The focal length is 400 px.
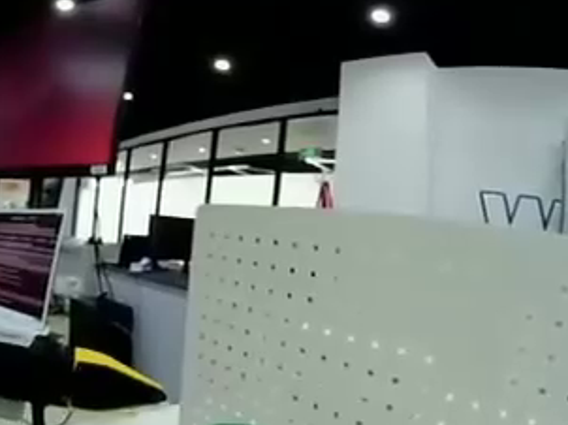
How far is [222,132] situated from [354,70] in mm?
2276

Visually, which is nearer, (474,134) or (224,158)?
(474,134)

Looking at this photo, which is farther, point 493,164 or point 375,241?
point 493,164

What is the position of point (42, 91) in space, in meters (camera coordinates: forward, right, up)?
(0.623, -0.435, 0.250)

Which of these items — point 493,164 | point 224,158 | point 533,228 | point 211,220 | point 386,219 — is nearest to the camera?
point 386,219

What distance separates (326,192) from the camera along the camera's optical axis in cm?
283.6

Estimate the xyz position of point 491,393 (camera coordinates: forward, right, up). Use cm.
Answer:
(26.0, 17.0, -13.3)

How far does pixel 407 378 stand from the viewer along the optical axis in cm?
30.8

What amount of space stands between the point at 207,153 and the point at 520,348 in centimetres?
489.1

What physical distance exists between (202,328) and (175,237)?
2.53 meters

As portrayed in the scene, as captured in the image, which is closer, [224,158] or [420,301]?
[420,301]

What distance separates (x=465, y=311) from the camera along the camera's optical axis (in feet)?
0.95

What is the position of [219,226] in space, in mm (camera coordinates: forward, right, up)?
(478, -78, -17)

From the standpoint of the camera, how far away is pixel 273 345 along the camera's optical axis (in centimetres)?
40.5

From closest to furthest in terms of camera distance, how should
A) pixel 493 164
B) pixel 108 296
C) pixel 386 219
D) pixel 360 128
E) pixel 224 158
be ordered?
pixel 386 219 → pixel 493 164 → pixel 108 296 → pixel 360 128 → pixel 224 158

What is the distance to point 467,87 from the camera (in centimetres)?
263.9

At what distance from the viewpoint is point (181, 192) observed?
5.12 meters

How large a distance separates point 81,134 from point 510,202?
8.400ft

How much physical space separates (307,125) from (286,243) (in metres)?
3.78

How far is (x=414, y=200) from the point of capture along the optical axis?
2587mm

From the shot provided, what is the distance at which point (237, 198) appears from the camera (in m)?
4.53

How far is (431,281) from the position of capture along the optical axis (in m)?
0.31

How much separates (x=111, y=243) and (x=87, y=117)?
495.6cm
